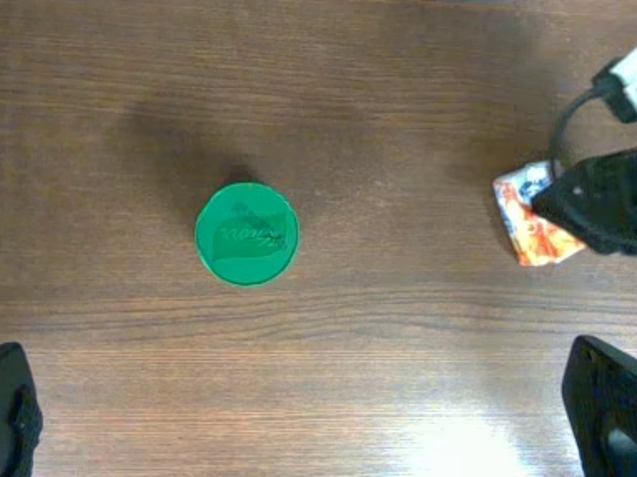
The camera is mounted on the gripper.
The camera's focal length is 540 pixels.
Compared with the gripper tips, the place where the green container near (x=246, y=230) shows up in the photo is higher.
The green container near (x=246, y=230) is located 25 cm from the end effector's fingertips.
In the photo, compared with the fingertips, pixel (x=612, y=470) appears lower.
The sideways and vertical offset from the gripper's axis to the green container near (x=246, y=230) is 3 cm left and 11 cm down.
